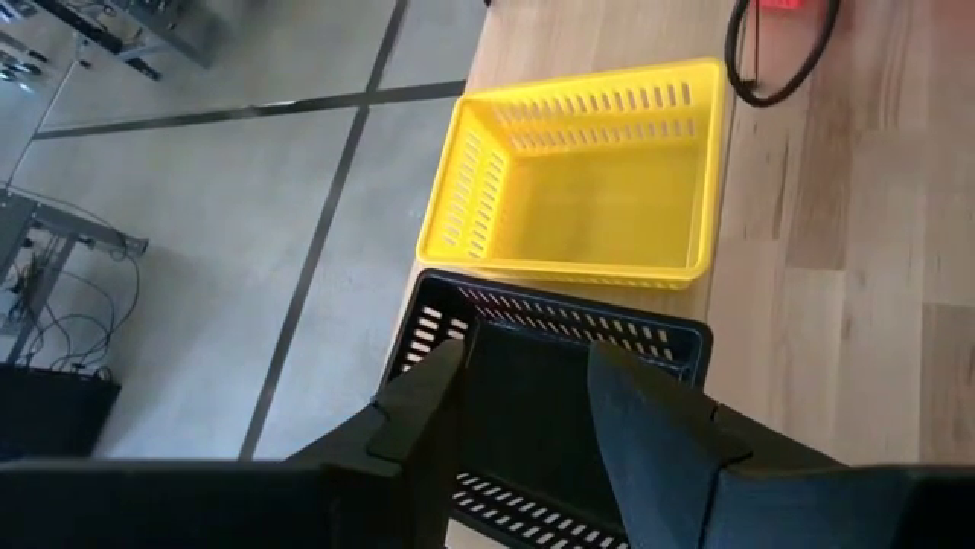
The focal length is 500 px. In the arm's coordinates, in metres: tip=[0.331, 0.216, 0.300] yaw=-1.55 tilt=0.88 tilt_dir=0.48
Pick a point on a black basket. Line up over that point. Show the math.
Black basket: at (524, 380)
Spot straight below the gripper: (707, 455)
Gap right in the image: about -0.076 m
Gap up in the image: about 0.036 m
Image right, in the arm's axes = (cos(yaw), sin(yaw)) = (cos(-1.55), sin(-1.55)) = (0.021, -1.000)
Image up, in the arm's axes = (-sin(yaw), cos(yaw)) = (1.000, 0.021)
Move = gap right * image right + gap up * image up = -0.076 * (0.021, -1.000) + 0.036 * (1.000, 0.021) = (0.034, 0.077) m
New position = tip + move = (0.331, 0.216) + (0.034, 0.077) = (0.365, 0.293) m
Distance to move = sqrt(0.034^2 + 0.077^2) = 0.084 m
Lined up already (within 0.02 m)? 0.084 >= 0.02, so no
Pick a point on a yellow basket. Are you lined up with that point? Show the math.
Yellow basket: at (587, 192)
Spot straight below the gripper: (707, 455)
Gap right in the image: about -0.040 m
Gap up in the image: about 0.176 m
Image right, in the arm's axes = (cos(yaw), sin(yaw)) = (cos(-1.55), sin(-1.55)) = (0.021, -1.000)
Image up, in the arm's axes = (-sin(yaw), cos(yaw)) = (1.000, 0.021)
Move = gap right * image right + gap up * image up = -0.040 * (0.021, -1.000) + 0.176 * (1.000, 0.021) = (0.175, 0.044) m
New position = tip + move = (0.331, 0.216) + (0.175, 0.044) = (0.506, 0.260) m
Distance to move = sqrt(0.175^2 + 0.044^2) = 0.180 m
Lined up (within 0.02 m)? 0.180 >= 0.02, so no
